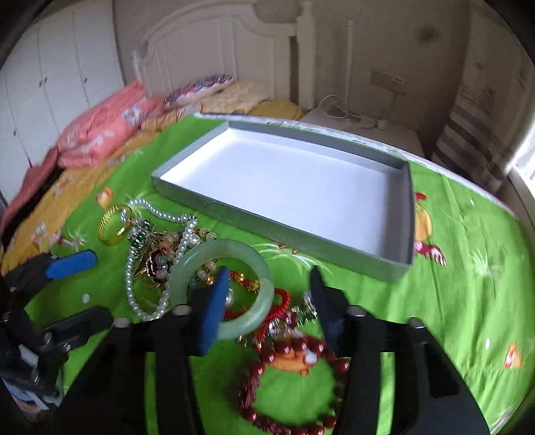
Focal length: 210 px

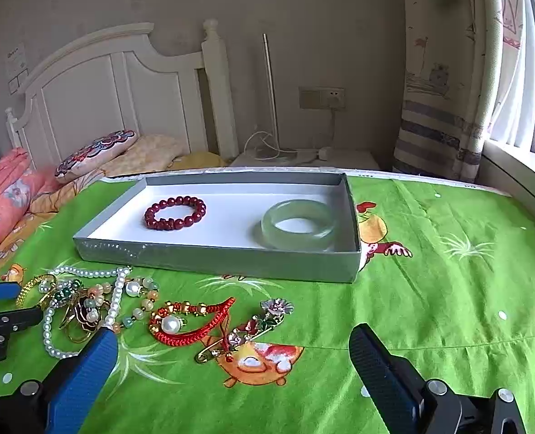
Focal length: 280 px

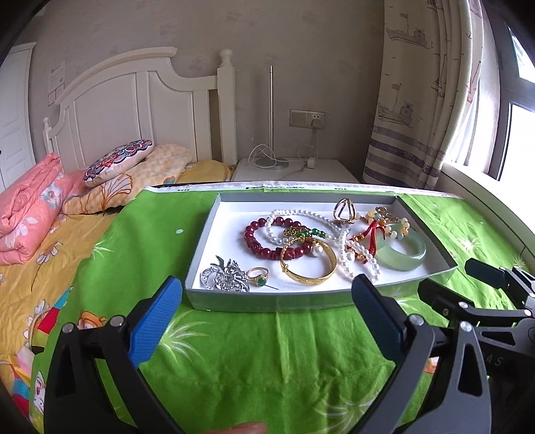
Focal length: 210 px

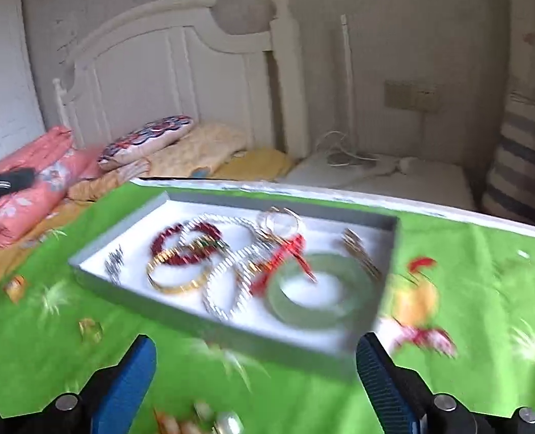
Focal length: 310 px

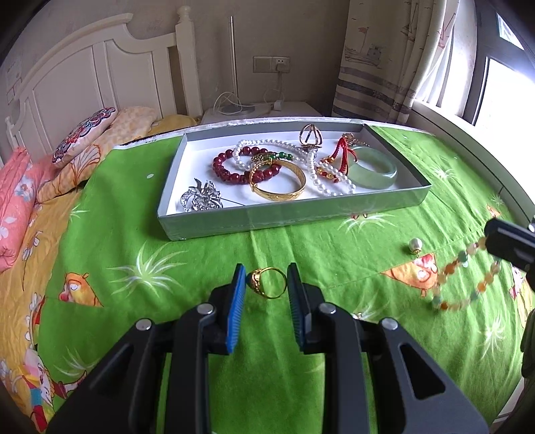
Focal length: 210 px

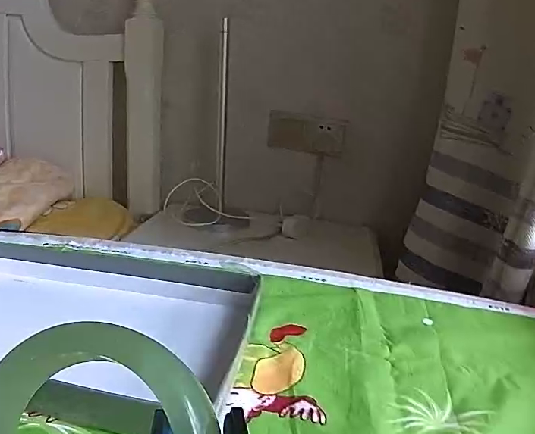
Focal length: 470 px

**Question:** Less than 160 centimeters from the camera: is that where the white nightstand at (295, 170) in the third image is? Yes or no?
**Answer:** yes

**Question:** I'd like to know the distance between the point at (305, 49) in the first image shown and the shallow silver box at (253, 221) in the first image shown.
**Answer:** 92.9 centimeters

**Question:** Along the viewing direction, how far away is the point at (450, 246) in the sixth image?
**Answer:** 75.4 centimeters

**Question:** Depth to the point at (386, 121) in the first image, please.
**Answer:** 67.7 centimeters

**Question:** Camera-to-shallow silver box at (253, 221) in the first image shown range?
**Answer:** 17.9 centimeters

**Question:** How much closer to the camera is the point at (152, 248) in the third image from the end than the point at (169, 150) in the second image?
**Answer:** 72.5 centimeters

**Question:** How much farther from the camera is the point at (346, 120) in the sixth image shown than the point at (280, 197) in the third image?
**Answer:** 77.1 centimeters

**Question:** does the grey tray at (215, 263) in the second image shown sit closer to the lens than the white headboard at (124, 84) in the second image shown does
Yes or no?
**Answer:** yes

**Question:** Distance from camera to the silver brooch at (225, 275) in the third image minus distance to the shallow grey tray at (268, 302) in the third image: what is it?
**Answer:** 2.4 centimeters

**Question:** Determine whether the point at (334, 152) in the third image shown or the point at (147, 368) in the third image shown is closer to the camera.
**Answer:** the point at (147, 368) in the third image shown

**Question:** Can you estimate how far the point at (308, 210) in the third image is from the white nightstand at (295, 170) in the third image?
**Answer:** 58.8 centimeters

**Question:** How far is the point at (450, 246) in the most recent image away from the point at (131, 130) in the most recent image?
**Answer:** 76.1 centimeters

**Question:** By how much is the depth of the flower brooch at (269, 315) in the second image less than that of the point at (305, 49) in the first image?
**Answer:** 48.4 centimeters

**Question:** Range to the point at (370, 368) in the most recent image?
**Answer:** 31.7 centimeters

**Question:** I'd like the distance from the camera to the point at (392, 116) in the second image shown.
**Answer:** 96.0 centimeters

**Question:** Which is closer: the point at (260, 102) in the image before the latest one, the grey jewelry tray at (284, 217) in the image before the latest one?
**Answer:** the grey jewelry tray at (284, 217) in the image before the latest one

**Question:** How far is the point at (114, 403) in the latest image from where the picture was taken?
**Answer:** 21.8 centimeters

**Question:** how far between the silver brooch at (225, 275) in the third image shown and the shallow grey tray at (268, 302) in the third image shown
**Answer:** 4.8 centimeters

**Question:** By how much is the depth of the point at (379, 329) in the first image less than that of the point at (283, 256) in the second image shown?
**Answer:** 15.4 centimeters

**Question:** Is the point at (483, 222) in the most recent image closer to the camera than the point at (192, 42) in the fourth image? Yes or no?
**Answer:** yes

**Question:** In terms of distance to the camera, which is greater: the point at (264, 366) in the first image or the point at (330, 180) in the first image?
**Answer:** the point at (330, 180) in the first image

